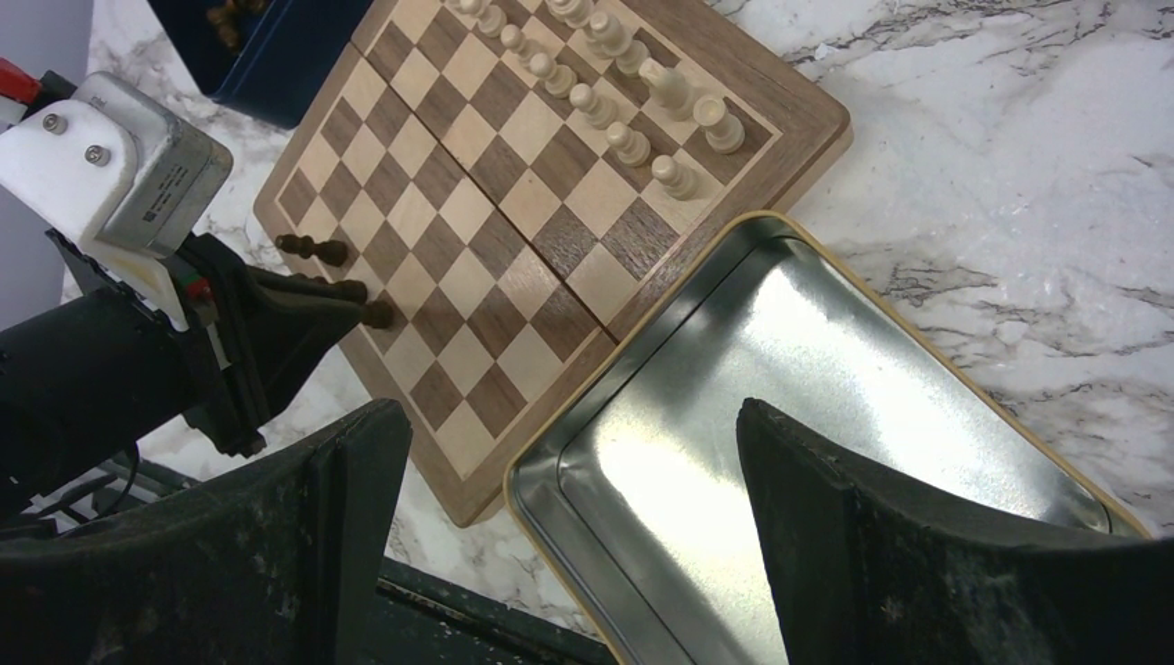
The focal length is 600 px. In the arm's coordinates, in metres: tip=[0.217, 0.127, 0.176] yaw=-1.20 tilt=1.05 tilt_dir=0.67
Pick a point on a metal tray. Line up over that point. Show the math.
Metal tray: pixel (771, 329)
Going straight down, the gripper lands at: (737, 404)
Offset right in the image ≈ 0.018 m
Offset up in the image ≈ 0.036 m
Image right, in the arm's axes = (cos(yaw), sin(yaw)) = (cos(-1.20), sin(-1.20)) = (0.362, -0.932)
Image up, in the arm's axes = (-sin(yaw), cos(yaw)) = (0.932, 0.362)
Move = offset right * image right + offset up * image up = 0.018 * (0.362, -0.932) + 0.036 * (0.932, 0.362) = (0.040, -0.004) m
New position = tip + move = (0.217, 0.127) + (0.040, -0.004) = (0.257, 0.123) m
Distance to move = sqrt(0.040^2 + (-0.004)^2) = 0.040 m
Lined up before the move (within 0.02 m)? 0.040 >= 0.02, so no
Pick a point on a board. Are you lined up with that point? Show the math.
Board: pixel (524, 241)
Going straight down, the gripper lands at: (737, 404)
Offset right in the image ≈ -0.105 m
Offset up in the image ≈ 0.088 m
Image right, in the arm's axes = (cos(yaw), sin(yaw)) = (cos(-1.20), sin(-1.20)) = (0.362, -0.932)
Image up, in the arm's axes = (-sin(yaw), cos(yaw)) = (0.932, 0.362)
Move = offset right * image right + offset up * image up = -0.105 * (0.362, -0.932) + 0.088 * (0.932, 0.362) = (0.044, 0.130) m
New position = tip + move = (0.217, 0.127) + (0.044, 0.130) = (0.261, 0.257) m
Distance to move = sqrt(0.044^2 + 0.130^2) = 0.137 m
Lined up (within 0.02 m)? 0.137 >= 0.02, so no
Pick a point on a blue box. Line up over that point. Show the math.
Blue box: pixel (262, 82)
Going straight down, the gripper lands at: (737, 404)
Offset right in the image ≈ -0.307 m
Offset up in the image ≈ 0.223 m
Image right, in the arm's axes = (cos(yaw), sin(yaw)) = (cos(-1.20), sin(-1.20)) = (0.362, -0.932)
Image up, in the arm's axes = (-sin(yaw), cos(yaw)) = (0.932, 0.362)
Move = offset right * image right + offset up * image up = -0.307 * (0.362, -0.932) + 0.223 * (0.932, 0.362) = (0.097, 0.367) m
New position = tip + move = (0.217, 0.127) + (0.097, 0.367) = (0.314, 0.494) m
Distance to move = sqrt(0.097^2 + 0.367^2) = 0.380 m
Lined up before the move (within 0.02 m)? 0.380 >= 0.02, so no
